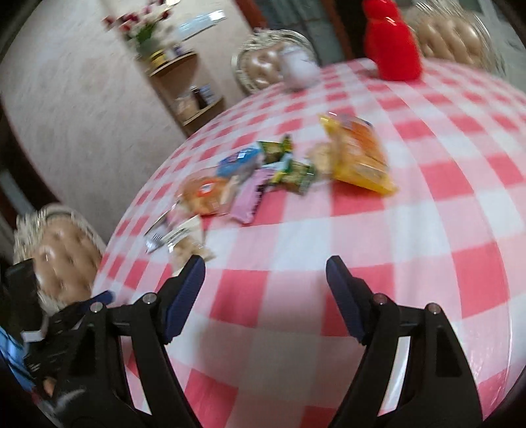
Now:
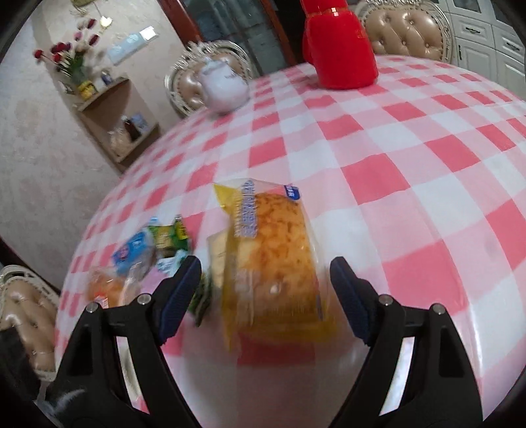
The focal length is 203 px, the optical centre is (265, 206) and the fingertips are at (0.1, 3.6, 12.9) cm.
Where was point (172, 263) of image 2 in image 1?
[279, 165]
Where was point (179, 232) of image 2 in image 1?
[286, 146]
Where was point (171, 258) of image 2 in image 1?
[276, 162]
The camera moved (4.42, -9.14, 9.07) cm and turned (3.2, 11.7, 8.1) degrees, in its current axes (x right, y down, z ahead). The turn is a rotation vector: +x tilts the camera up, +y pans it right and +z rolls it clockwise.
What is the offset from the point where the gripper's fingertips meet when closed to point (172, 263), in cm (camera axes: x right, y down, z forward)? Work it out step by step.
Same point in image 1: (279, 165)
Lens distortion: too large to triangulate
Depth by eye ~ 17.0 cm
Right of the camera ~ -8.6 cm
Down from the camera ~ 5.3 cm
From the fingertips = (right, down, depth) - fingertips = (-8.6, 5.3, 17.0) - (0.1, 3.6, 12.9) = (-8.7, 1.7, 4.1) cm
Between the fingers? no
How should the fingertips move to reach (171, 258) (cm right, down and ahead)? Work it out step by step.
Same point in image 1: (276, 162)
Lens distortion: too large to triangulate
Depth by eye ~ 17.5 cm
Right of the camera ~ -9.0 cm
Down from the camera ~ 5.0 cm
From the fingertips = (right, down, depth) - fingertips = (-9.0, 5.0, 17.5) - (0.1, 3.6, 12.9) = (-9.1, 1.4, 4.6) cm
Between the fingers? no
